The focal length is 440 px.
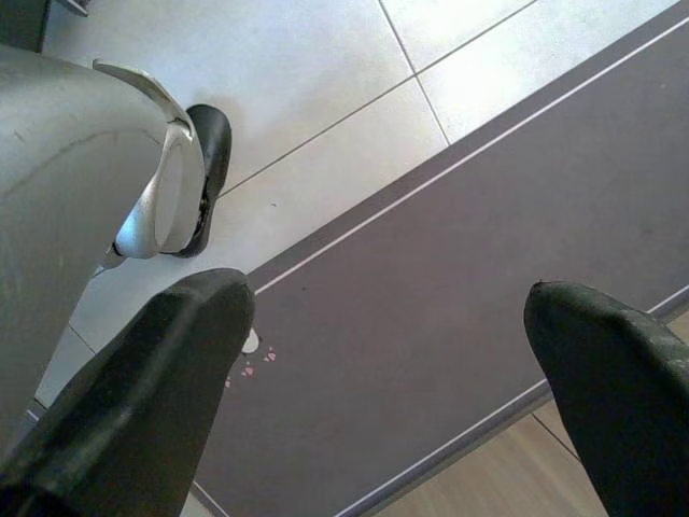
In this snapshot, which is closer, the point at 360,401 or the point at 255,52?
the point at 255,52

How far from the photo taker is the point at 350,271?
0.662m

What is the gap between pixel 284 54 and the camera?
1.803 ft

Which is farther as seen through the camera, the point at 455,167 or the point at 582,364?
the point at 455,167

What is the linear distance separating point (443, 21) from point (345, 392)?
57.8 cm

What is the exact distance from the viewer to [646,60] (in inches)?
25.26

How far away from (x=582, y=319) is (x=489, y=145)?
2.008ft

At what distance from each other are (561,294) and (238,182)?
0.548 m

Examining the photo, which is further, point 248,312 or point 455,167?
point 455,167

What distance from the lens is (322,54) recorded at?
558 mm

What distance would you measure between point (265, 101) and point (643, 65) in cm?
55.7

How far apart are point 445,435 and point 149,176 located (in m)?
0.747

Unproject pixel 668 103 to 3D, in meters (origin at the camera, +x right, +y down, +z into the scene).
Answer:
(0.498, -0.231, 0.670)

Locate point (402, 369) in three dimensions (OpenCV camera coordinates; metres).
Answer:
(0.096, 0.195, 0.733)

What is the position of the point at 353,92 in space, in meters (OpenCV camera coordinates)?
(0.012, -0.216, 0.582)

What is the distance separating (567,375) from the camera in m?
0.086

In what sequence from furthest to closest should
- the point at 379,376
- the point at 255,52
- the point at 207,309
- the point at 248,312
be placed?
the point at 379,376 → the point at 255,52 → the point at 248,312 → the point at 207,309

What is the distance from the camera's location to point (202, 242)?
594 millimetres

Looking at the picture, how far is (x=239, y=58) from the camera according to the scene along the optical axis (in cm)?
54.4

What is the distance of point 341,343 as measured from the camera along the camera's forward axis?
0.698m

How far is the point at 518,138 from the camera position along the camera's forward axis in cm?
64.6

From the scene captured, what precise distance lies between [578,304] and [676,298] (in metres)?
0.915

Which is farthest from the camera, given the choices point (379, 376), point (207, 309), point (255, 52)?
point (379, 376)
